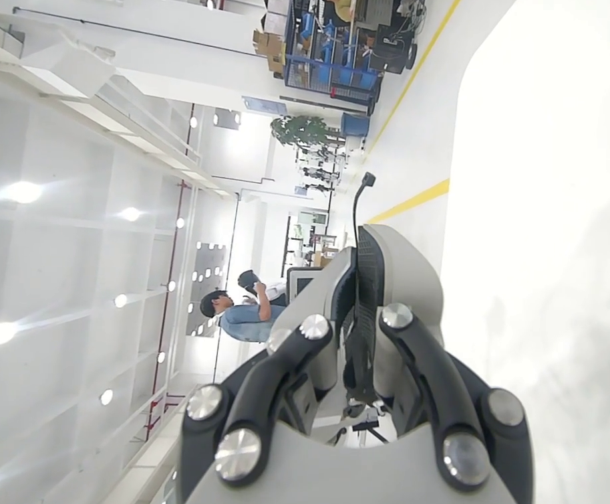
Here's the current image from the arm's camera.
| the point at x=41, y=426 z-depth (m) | 4.5 |
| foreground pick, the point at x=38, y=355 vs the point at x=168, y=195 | point at x=38, y=355 |
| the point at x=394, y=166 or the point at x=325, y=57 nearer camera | point at x=394, y=166 |
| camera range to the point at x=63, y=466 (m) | 4.9 |
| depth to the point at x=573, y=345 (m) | 0.2 |
